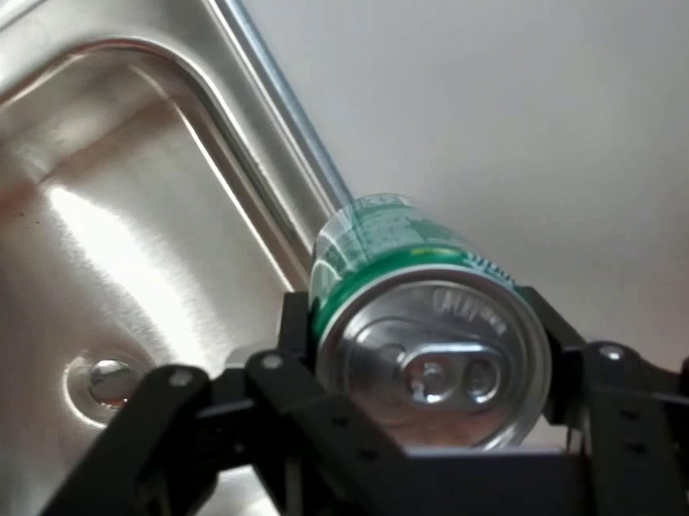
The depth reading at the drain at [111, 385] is 40 cm.
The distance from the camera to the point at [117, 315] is 38 cm.
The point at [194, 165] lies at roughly 34 cm from the camera.
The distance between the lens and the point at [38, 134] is 32 cm.
